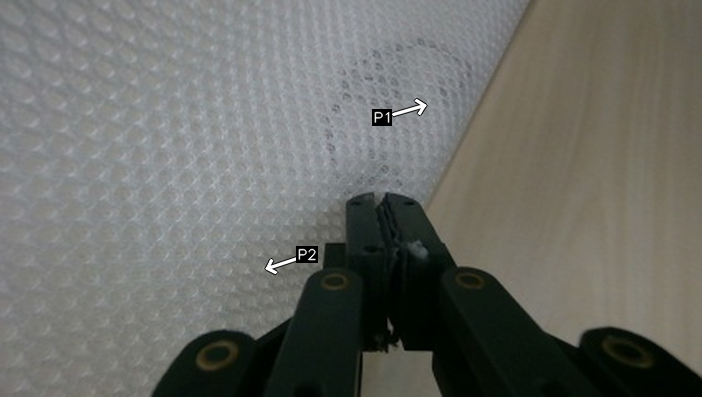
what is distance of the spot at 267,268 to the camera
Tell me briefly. Looks like 10.7 centimetres.
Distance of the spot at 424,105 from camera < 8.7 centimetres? Nope
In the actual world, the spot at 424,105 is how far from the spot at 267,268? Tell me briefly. approx 7.9 centimetres
